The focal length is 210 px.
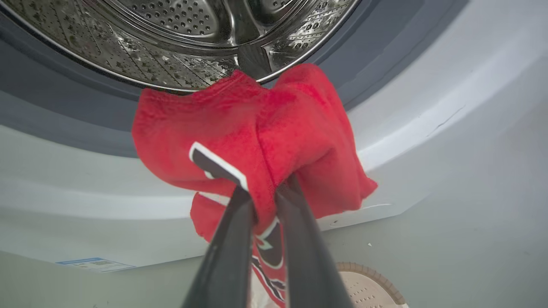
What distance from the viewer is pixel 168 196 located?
0.760 feet

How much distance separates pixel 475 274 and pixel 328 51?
0.506 metres

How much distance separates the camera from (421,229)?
0.438 m

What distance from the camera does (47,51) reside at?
0.163m

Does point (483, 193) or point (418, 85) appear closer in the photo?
point (418, 85)

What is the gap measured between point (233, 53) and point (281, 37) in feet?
0.365

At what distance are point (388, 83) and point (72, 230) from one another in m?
0.344

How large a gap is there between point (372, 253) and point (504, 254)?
0.875 ft

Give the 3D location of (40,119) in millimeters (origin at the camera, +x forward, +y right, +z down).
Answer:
(133, -155, -19)

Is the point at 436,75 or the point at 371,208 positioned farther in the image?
the point at 371,208

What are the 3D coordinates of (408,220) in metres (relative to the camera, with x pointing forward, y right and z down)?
(0.453, 0.295, 0.158)

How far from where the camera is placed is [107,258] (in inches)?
12.68

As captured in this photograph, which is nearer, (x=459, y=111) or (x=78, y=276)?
(x=459, y=111)

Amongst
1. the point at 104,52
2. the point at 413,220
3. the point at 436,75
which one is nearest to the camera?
the point at 436,75

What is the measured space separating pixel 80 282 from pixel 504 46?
0.694 metres

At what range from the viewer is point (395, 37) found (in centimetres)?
13.2

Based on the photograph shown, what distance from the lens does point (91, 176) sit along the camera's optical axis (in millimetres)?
186

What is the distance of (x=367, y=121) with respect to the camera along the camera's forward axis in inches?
7.57

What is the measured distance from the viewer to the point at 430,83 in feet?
0.545

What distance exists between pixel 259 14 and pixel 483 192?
2.170 ft

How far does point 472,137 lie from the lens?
0.684ft

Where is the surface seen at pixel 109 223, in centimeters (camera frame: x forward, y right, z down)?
(22.0, -17.4, 8.1)

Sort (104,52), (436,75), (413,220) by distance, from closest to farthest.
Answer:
(436,75) → (104,52) → (413,220)
